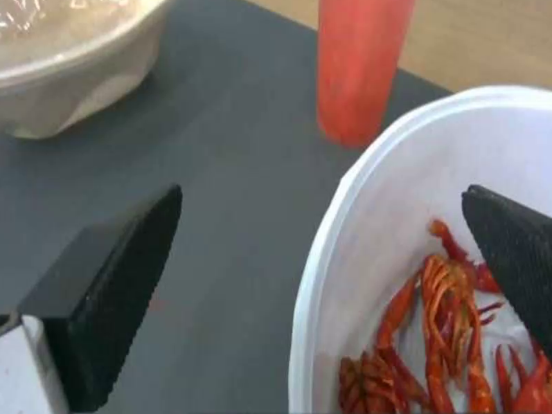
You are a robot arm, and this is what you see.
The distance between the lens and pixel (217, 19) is 39.3 cm.
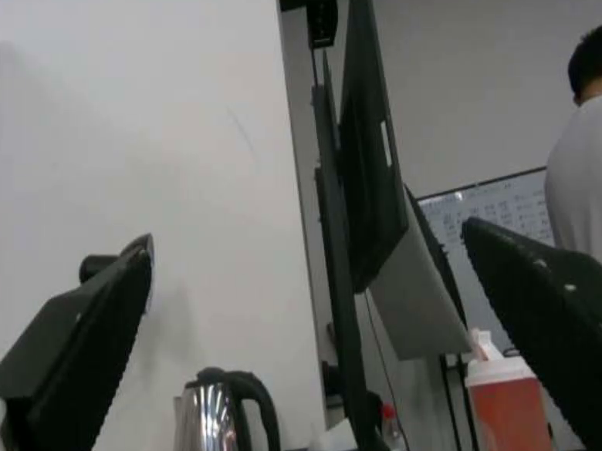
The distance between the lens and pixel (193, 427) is 70.5 cm.
